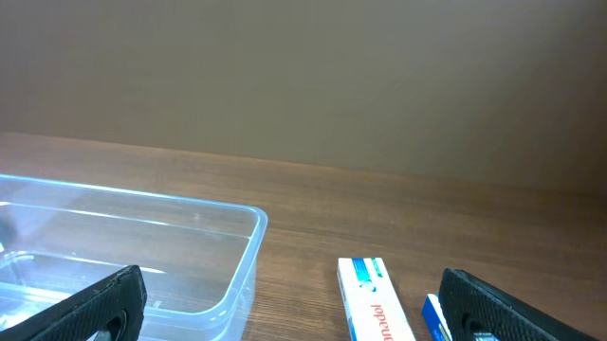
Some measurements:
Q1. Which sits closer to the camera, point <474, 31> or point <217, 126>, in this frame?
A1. point <474, 31>

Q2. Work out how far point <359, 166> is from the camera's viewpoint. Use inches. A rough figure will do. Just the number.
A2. 25

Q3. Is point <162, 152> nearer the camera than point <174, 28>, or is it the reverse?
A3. point <174, 28>

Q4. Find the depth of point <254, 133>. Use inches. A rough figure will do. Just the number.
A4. 25

